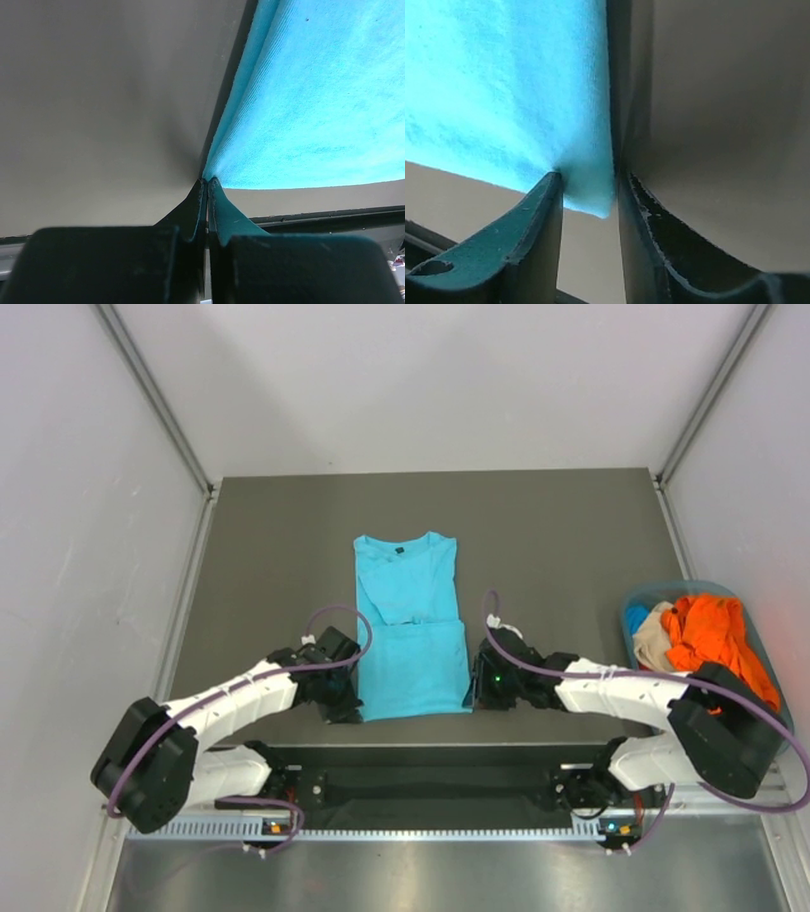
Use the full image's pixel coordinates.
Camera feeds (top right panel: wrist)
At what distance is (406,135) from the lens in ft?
0.58

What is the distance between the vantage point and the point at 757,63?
4.43 inches

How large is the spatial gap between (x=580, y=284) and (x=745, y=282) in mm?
136

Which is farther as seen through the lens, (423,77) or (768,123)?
(423,77)

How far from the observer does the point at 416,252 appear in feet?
0.84

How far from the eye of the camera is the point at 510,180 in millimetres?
163

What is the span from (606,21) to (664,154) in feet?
0.15

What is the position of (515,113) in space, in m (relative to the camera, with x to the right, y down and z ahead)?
(-0.030, -0.013, 0.144)

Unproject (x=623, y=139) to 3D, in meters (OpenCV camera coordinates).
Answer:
(0.005, -0.004, 0.144)

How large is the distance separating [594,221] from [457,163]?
0.06 meters

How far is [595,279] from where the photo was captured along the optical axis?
188 mm

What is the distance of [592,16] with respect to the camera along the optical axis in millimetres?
116

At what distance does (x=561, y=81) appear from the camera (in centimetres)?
13.0

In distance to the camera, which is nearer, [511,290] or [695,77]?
[511,290]

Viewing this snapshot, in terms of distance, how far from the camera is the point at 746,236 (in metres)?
0.14

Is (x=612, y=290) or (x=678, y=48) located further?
(x=612, y=290)

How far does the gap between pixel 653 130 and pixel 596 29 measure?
36mm
